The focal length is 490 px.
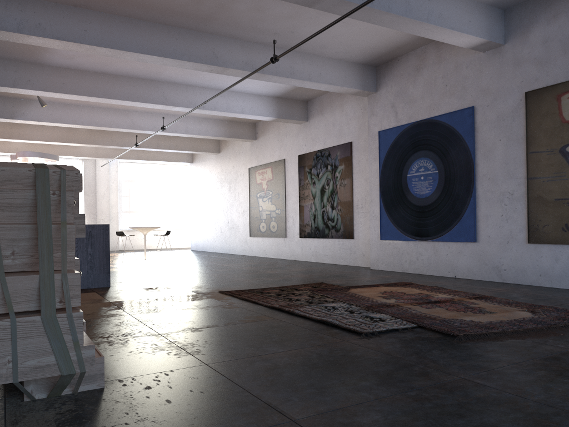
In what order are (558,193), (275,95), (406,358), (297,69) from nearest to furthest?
1. (406,358)
2. (558,193)
3. (297,69)
4. (275,95)

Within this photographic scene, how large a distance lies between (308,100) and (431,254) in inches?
218

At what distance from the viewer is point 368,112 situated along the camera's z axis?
32.3ft

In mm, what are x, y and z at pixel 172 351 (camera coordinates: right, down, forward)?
(-944, 905, 3499)

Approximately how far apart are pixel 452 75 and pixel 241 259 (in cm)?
749

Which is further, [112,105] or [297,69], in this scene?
[112,105]

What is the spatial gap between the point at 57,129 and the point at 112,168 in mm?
6166

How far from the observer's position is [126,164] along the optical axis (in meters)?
21.2

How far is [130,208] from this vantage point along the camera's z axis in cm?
2122

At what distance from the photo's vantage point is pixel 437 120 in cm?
828

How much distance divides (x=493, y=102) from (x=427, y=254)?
271 centimetres

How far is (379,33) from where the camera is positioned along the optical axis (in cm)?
793

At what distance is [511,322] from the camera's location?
419 cm

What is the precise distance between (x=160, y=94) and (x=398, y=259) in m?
5.93

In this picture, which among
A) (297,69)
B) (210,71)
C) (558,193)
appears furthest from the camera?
(297,69)

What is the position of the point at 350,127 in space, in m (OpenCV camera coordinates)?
(0.98, -2.12, 10.73)

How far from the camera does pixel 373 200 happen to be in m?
9.75

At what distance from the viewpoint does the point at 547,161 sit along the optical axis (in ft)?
21.7

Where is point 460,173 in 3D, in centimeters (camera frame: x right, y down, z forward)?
(248, -81, 788)

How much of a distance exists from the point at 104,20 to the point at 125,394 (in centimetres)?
612

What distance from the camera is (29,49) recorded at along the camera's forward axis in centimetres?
839

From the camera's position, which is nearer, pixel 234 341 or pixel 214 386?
pixel 214 386

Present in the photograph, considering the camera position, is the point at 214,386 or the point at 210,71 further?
the point at 210,71
